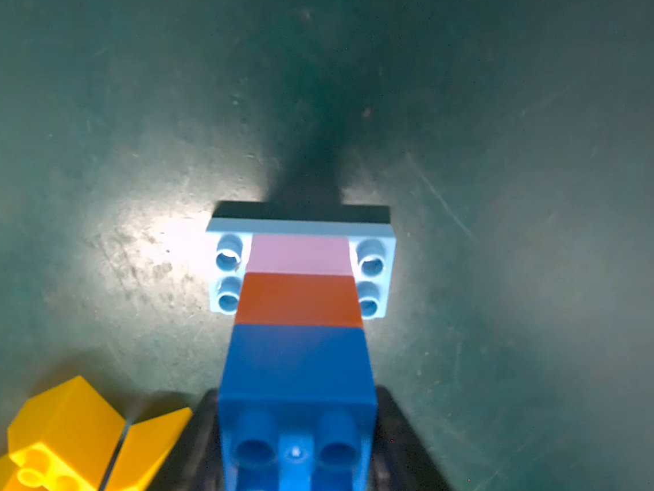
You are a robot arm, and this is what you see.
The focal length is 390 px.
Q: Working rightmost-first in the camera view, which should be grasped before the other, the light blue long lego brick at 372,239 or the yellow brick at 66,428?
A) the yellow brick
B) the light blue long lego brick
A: B
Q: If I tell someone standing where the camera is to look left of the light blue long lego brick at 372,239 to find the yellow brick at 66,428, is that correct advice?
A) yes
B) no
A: A
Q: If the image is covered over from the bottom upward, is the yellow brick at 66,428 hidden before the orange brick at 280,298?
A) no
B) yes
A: B
